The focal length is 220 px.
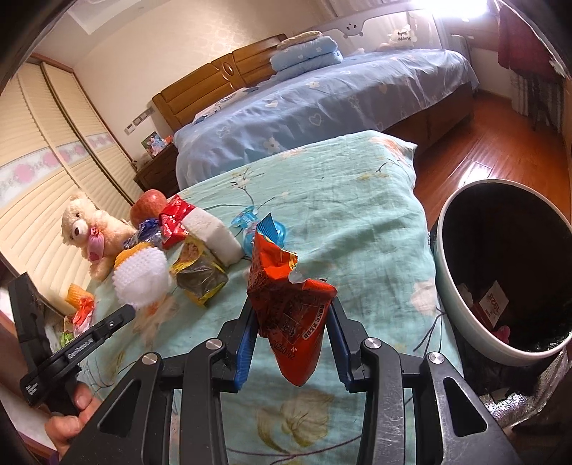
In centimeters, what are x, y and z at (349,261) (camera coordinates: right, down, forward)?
(4.6, 1.2, 16.7)

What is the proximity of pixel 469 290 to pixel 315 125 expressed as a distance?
1.700 ft

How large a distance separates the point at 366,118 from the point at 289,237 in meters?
0.582

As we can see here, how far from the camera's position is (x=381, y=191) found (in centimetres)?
19.9

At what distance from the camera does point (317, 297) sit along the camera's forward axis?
102 millimetres

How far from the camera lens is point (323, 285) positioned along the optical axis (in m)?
0.101

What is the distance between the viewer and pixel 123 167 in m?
1.579

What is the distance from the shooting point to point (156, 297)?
0.217m

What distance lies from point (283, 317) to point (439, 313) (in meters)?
0.108

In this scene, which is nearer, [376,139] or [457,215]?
[457,215]

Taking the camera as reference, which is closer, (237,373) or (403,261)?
(237,373)

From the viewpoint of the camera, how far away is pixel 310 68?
1.229 m

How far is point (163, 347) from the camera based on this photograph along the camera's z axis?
18.8 cm

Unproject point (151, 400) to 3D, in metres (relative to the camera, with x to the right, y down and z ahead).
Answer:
(-0.042, 0.047, 0.044)

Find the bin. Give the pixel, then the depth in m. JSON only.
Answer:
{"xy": [443, 229], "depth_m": 0.166}

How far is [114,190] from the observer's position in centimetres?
126.8

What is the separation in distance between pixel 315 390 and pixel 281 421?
0.032 meters

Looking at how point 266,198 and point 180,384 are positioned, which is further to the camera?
point 266,198
